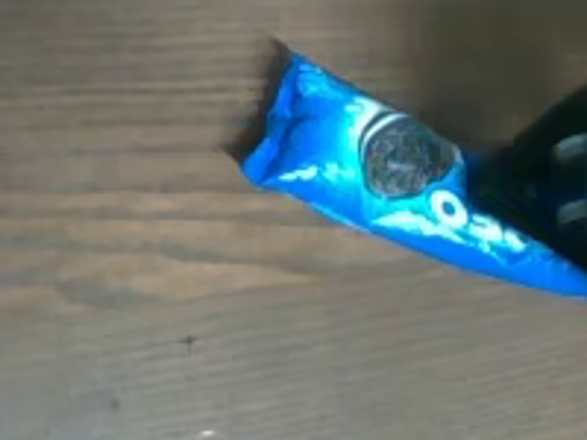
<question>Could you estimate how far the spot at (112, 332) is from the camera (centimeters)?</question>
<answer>~37 cm.</answer>
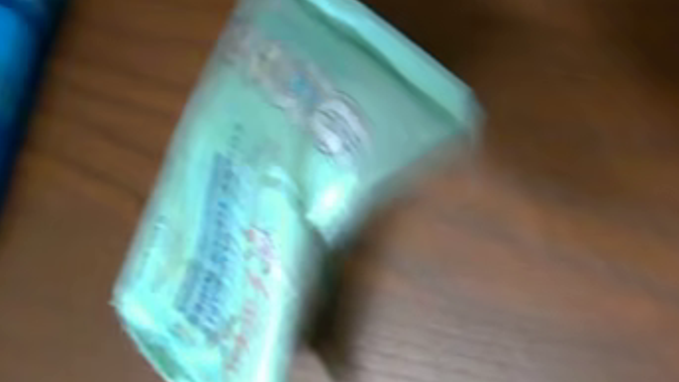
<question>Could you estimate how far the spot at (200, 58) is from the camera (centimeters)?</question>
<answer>~21 cm.</answer>
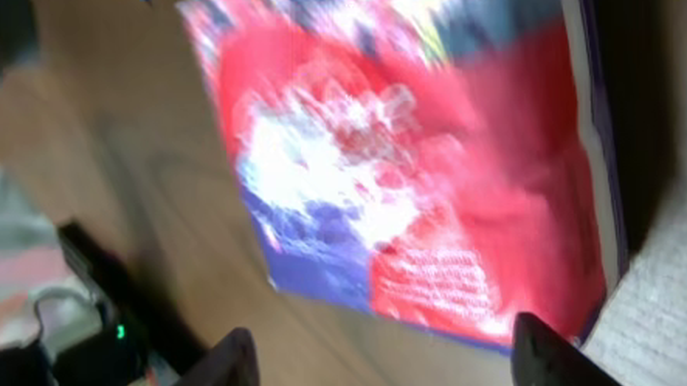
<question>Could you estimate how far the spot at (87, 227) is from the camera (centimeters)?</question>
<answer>~57 cm.</answer>
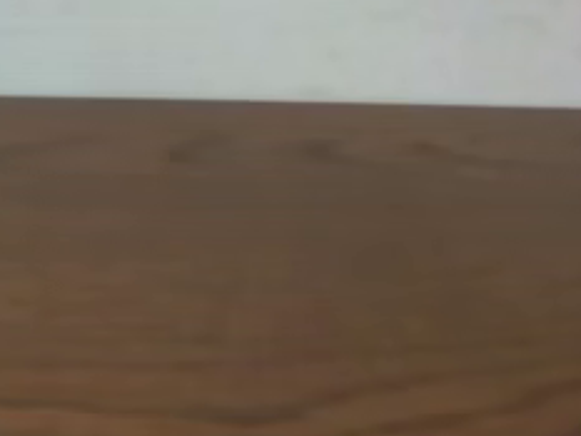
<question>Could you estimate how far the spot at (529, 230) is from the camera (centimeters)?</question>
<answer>~48 cm.</answer>
